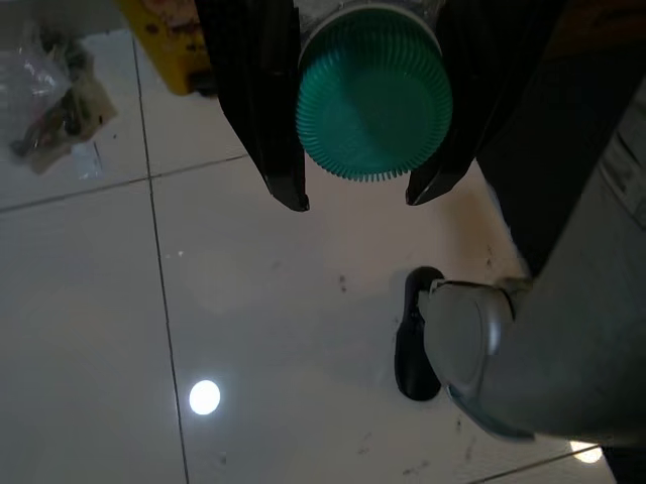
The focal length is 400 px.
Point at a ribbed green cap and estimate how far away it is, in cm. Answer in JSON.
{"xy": [370, 93], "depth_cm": 6.8}
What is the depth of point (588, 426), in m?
0.188
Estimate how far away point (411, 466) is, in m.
0.563
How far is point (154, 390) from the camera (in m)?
0.589
